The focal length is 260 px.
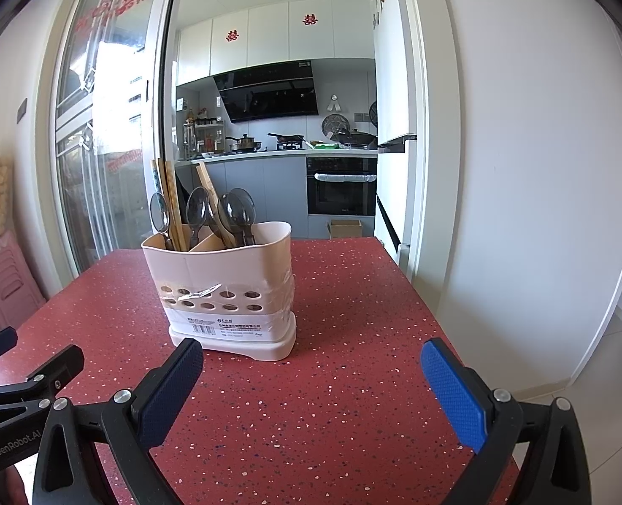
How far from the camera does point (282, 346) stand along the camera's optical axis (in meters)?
0.258

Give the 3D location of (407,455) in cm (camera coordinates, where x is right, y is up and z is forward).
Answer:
(7.6, -15.8, 14.8)

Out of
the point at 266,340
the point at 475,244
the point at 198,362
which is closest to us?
the point at 198,362

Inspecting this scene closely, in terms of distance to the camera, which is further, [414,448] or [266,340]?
[266,340]

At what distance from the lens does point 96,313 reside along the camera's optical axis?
32.8cm

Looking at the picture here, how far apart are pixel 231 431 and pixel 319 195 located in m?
1.913

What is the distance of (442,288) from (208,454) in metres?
0.522

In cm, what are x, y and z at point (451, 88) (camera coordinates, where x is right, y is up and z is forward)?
(25.6, 30.6, 35.5)

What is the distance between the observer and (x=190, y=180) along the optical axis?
2.069 metres

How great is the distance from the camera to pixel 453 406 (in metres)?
0.067

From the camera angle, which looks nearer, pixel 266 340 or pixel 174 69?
pixel 266 340

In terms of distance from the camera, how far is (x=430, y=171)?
1.404ft

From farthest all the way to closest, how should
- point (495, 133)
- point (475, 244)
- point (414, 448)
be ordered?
point (475, 244) → point (495, 133) → point (414, 448)

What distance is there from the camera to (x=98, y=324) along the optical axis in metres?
0.300

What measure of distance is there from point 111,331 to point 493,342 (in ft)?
2.649

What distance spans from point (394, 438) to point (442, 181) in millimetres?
428

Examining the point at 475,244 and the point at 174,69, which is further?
the point at 174,69

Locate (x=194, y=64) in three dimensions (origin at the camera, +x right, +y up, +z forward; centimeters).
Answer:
(-107.6, 177.5, 177.6)

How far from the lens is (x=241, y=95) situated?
6.862ft

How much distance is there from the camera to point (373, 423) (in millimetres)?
182

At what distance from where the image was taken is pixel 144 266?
50.9 centimetres

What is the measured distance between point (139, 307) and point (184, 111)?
8.194ft

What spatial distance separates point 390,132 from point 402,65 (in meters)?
0.318
